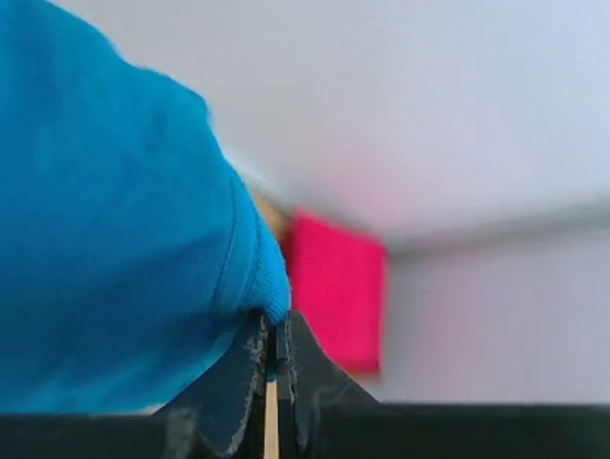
**Which is nearer to the camera, would you say: the spot at pixel (377, 61) or the spot at pixel (49, 240)?**
The spot at pixel (49, 240).

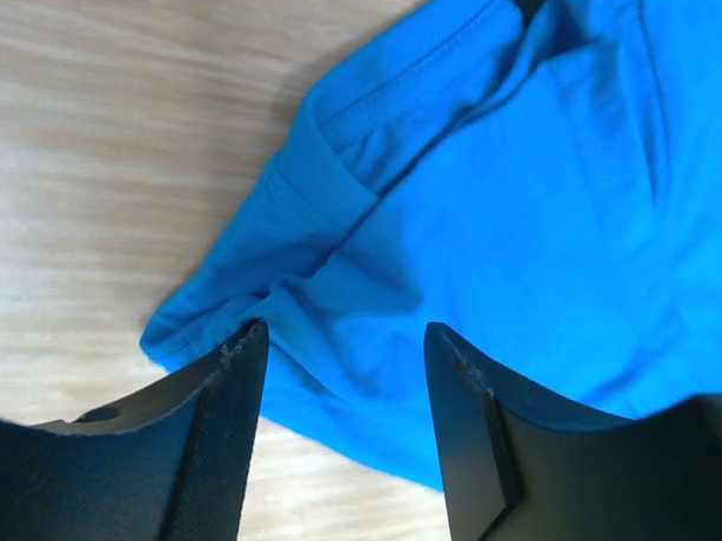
**Which is nearer to the camera, would you say: the spot at pixel (253, 168) or the spot at pixel (296, 446)?**
The spot at pixel (253, 168).

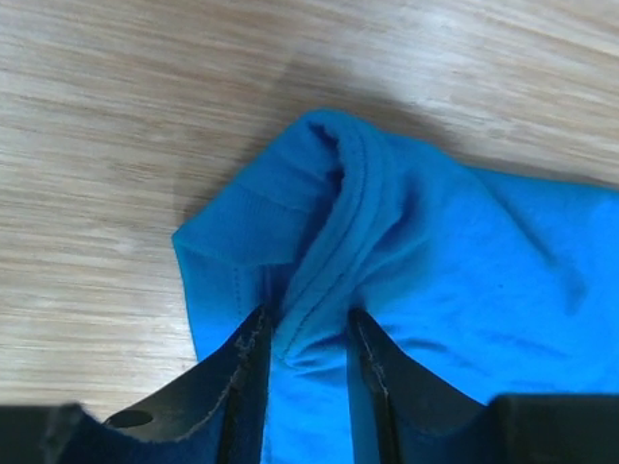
**Which is nearer to the camera, would you say: the spot at pixel (202, 287) or the spot at pixel (278, 165)?**
The spot at pixel (278, 165).

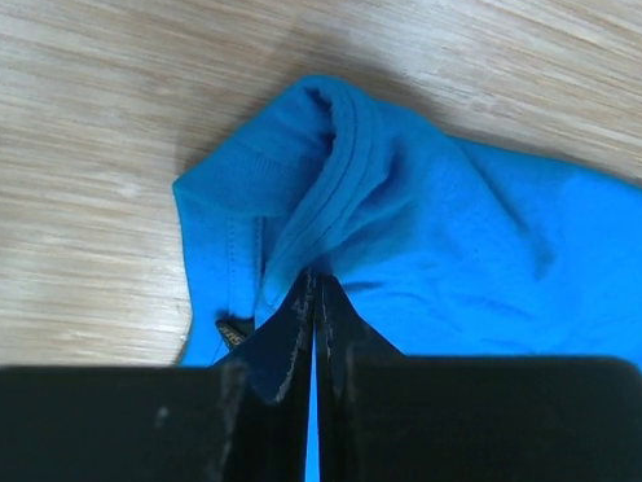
**Which is nearer to the camera, would you say: the spot at pixel (275, 8) or the spot at pixel (180, 148)?**
The spot at pixel (275, 8).

